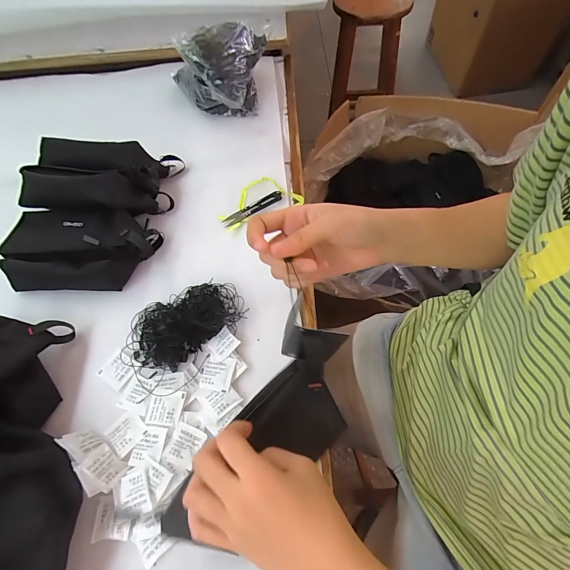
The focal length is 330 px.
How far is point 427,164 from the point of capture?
107.5 centimetres

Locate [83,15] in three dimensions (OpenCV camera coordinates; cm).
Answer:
(-41.9, -56.0, 70.7)

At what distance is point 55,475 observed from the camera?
0.33m

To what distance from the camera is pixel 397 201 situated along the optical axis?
113.3 cm

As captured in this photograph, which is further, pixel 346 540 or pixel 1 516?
pixel 1 516

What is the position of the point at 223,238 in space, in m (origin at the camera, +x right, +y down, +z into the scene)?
(-0.100, -0.076, 0.551)

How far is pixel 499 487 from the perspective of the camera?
0.28 metres

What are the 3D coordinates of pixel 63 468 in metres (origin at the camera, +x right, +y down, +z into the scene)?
(-0.220, 0.183, 0.333)

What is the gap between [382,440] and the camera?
44.1cm

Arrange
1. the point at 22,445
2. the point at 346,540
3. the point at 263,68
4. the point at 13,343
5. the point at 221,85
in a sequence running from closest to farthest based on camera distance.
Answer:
1. the point at 346,540
2. the point at 22,445
3. the point at 13,343
4. the point at 221,85
5. the point at 263,68

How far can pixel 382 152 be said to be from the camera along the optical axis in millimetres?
1041

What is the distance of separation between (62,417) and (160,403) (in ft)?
0.40

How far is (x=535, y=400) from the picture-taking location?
0.25m

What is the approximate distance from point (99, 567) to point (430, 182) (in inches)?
47.21

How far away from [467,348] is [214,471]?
26.3 centimetres

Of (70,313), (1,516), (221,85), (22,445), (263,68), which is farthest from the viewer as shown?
(263,68)

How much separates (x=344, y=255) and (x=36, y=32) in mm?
923

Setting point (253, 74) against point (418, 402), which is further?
point (253, 74)

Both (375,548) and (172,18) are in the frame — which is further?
(172,18)

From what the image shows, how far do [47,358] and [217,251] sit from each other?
267 millimetres

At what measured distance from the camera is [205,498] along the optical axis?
23.6 centimetres

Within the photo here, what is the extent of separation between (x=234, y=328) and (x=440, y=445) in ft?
0.89

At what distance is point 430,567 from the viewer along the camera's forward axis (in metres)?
0.35
